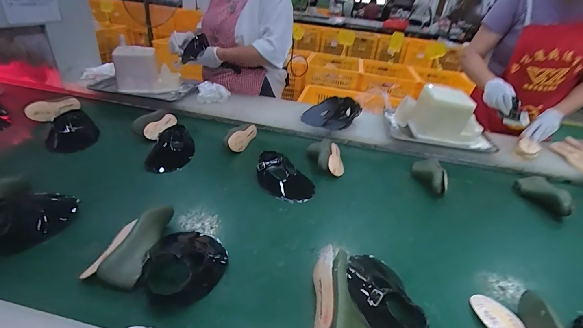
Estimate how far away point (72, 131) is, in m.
0.96
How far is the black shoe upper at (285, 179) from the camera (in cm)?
84.2
